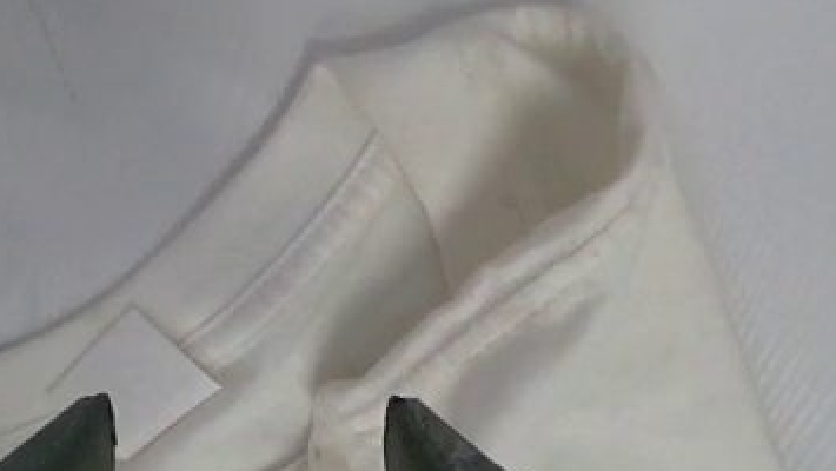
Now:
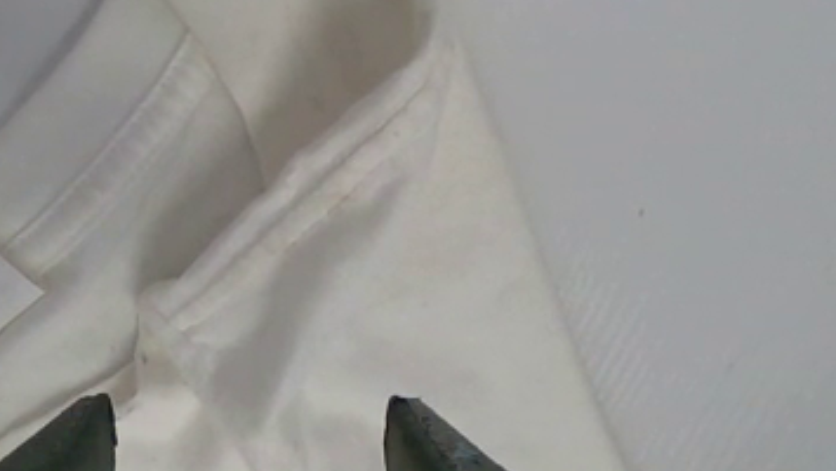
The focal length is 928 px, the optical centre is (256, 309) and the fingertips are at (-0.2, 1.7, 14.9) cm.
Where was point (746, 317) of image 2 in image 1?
out of view
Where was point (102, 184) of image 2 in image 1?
[282, 285]
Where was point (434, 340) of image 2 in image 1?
[622, 453]
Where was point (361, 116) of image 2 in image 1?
[557, 232]
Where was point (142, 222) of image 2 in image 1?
[321, 322]
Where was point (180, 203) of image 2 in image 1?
[360, 306]
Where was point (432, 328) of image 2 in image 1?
[620, 441]
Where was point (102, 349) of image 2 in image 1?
[275, 442]
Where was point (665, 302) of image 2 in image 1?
out of view
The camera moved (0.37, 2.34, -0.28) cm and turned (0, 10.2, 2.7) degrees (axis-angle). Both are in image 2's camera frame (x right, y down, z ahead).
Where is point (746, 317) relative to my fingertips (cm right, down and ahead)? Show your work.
Same point in image 1: out of view, so can't triangulate
Estimated depth ≈ 27.6 cm
Right of the camera = (x − centre x) × depth / focal length = (746 − 256) × 27.6 / 928 = 14.6 cm
Down from the camera = (y − centre y) × depth / focal length = (317 − 309) × 27.6 / 928 = 0.2 cm
From the fingertips = (right, down, depth) − fingertips = (14.6, 0.2, 27.6) − (-0.2, 1.7, 14.9) = (14.8, -1.5, 12.7) cm
Between the fingers? no
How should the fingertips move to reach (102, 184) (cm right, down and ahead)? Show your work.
Same point in image 1: (282, 285)
Lens distortion: small
With the camera's turn undone = (282, 285) rotated by (0, -10.2, -2.7) degrees = (115, 287)
Parallax in y = 287 − 184 = 103 px
Pixels from centre = 287 − 309 = -22 px
Depth = (focal length × move down − pixels from centre × move ahead) / parallax = (928 × 2.34 − (-22) × (-0.28)) / 103 = (2171.52 − 6.16) / 103 = 2165.36 / 103 = 21.0 cm
Right of the camera = (x − centre x) × depth / focal length = (102 − 256) × 21.0 / 928 = -3.5 cm
Down from the camera = (y − centre y) × depth / focal length = (184 − 309) × 21.0 / 928 = -2.8 cm
From the fingertips = (right, down, depth) − fingertips = (-3.5, -2.8, 21.0) − (-0.2, 1.7, 14.9) = (-3.3, -4.5, 6.1) cm
Between the fingers? no
